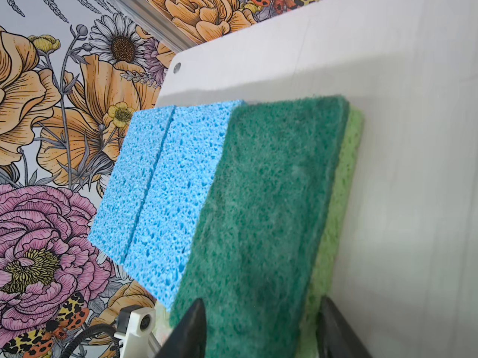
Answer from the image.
Work out how far left or right the blue sponge at (115, 222) is from the claw.
Close to 12.0 centimeters left.
how far till the fingertips are even with the blue sponge at (115, 222)
About 9.8 centimeters, forward only.
Robot, how far are your fingertips from the dark green sponge at (264, 214)?
Estimated at 3.4 centimeters.
